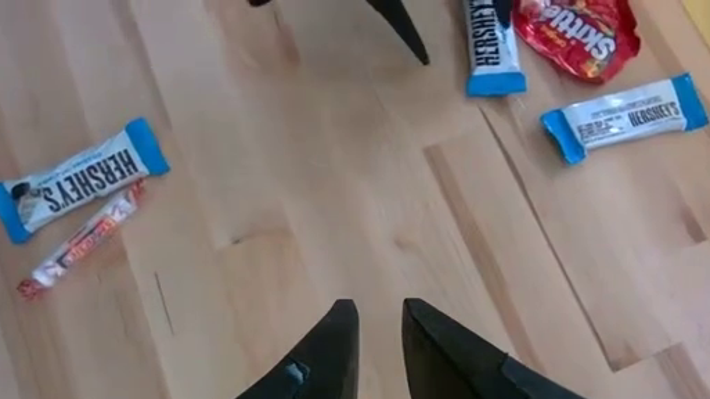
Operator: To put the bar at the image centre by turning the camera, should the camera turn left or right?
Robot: left
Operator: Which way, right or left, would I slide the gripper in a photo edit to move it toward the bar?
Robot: left
